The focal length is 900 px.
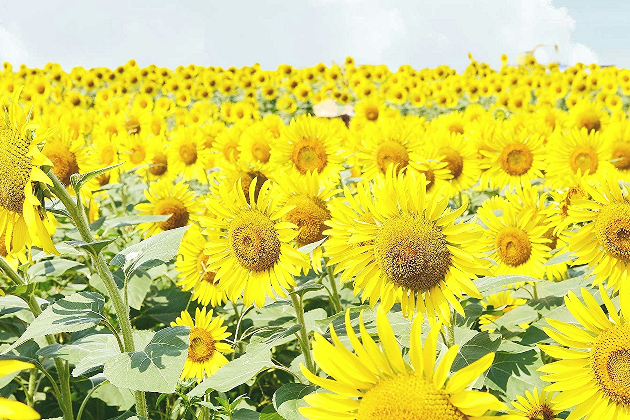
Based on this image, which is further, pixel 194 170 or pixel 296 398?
pixel 194 170

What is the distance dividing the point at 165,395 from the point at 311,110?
10.8 m

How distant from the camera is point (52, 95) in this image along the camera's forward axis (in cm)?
1271

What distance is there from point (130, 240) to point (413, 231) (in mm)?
3311

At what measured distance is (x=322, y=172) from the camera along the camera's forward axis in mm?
4617

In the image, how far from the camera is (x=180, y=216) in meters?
4.55

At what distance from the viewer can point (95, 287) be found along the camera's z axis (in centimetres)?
333

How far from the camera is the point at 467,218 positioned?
4.64m

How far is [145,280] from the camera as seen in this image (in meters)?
3.64

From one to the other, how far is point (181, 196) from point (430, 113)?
8695 millimetres

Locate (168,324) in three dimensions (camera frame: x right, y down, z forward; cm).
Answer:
(-77, 59, 471)

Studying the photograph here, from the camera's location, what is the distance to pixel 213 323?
419 cm

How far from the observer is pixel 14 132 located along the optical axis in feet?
8.05

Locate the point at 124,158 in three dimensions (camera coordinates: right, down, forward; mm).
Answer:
(-1282, -343, 5914)

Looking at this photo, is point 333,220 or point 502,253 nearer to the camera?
point 333,220

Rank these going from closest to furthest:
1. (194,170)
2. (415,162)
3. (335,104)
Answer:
(415,162), (194,170), (335,104)

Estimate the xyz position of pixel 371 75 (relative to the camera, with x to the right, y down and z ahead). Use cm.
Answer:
(105, -255, 1695)

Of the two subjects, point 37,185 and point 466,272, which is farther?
point 466,272

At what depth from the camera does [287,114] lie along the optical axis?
1490 cm

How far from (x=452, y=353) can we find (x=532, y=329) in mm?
2102

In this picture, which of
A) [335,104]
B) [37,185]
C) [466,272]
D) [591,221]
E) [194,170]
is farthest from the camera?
[335,104]

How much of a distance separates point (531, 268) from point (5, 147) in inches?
97.3

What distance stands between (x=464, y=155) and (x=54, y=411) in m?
2.78
